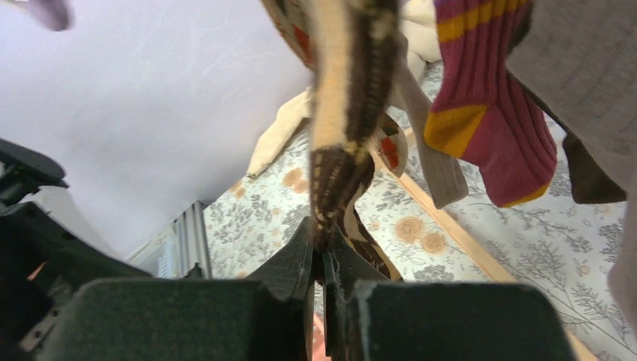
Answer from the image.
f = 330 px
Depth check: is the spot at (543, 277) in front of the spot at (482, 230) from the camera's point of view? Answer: Yes
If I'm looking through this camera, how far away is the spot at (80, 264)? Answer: It's about 0.270 meters away.
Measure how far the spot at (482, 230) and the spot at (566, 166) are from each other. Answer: Around 0.123 meters, point to point.
